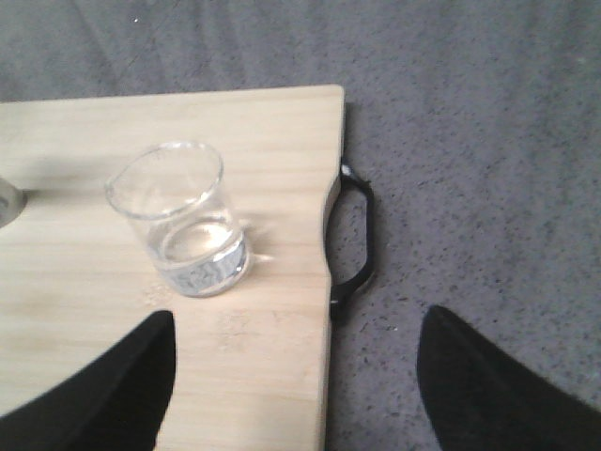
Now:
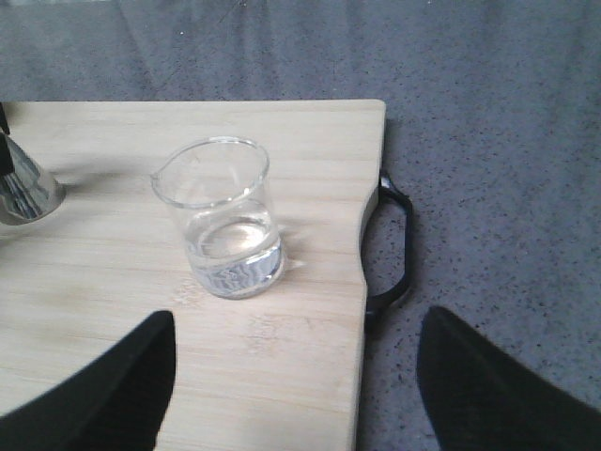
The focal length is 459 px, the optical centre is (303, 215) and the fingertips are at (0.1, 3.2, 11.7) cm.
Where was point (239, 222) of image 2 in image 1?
[201, 222]
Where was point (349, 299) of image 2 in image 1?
[314, 290]
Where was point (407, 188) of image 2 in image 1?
[368, 173]
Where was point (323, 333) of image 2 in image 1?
[290, 325]
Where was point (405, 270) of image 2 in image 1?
[368, 255]
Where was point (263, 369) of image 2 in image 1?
[233, 365]
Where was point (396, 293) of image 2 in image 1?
[361, 279]
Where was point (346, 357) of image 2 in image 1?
[313, 347]
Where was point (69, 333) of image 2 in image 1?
[41, 341]
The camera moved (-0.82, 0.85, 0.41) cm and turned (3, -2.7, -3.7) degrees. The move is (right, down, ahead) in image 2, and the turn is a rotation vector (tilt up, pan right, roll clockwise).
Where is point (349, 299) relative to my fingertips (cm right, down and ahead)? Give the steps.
Match in image 1: (314, 290)
Lens distortion: small
Corrected for the turn = (314, 290) rotated by (-3, 2.7, 3.7) degrees = (330, 316)
Parallax in x = 330 - 349 = -19 px
Pixels from centre = 330 - 303 = 27 px
Depth = (focal length · move right - pixels from centre · move ahead) / parallax = (459 · (-0.82) - 27 · 0.41) / (-19) = (-376.38 - 11.07) / (-19) = -387.45 / (-19) = 20.4 cm
Right of the camera = (x - centre x) · depth / focal length = (349 - 303) · 20.4 / 459 = 2.0 cm
Down from the camera = (y - centre y) · depth / focal length = (299 - 215) · 20.4 / 459 = 3.7 cm
From the fingertips = (right, down, depth) - fingertips = (2.0, 3.7, 20.4) - (0.1, 3.2, 11.7) = (1.9, 0.5, 8.7) cm
Is that point where the fingertips would close? no
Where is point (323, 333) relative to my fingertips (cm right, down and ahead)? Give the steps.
Match in image 1: (290, 325)
Lens distortion: small
Corrected for the turn = (290, 325) rotated by (-3, 2.7, 3.7) degrees = (304, 350)
Parallax in x = 304 - 323 = -19 px
Pixels from centre = 304 - 303 = 1 px
Depth = (focal length · move right - pixels from centre · move ahead) / parallax = (459 · (-0.82) - 1 · 0.41) / (-19) = (-376.38 - 0.41) / (-19) = -376.79 / (-19) = 19.8 cm
Right of the camera = (x - centre x) · depth / focal length = (323 - 303) · 19.8 / 459 = 0.9 cm
Down from the camera = (y - centre y) · depth / focal length = (333 - 215) · 19.8 / 459 = 5.1 cm
From the fingertips = (right, down, depth) - fingertips = (0.9, 5.1, 19.8) - (0.1, 3.2, 11.7) = (0.8, 1.9, 8.1) cm
Is that point where the fingertips would close? no
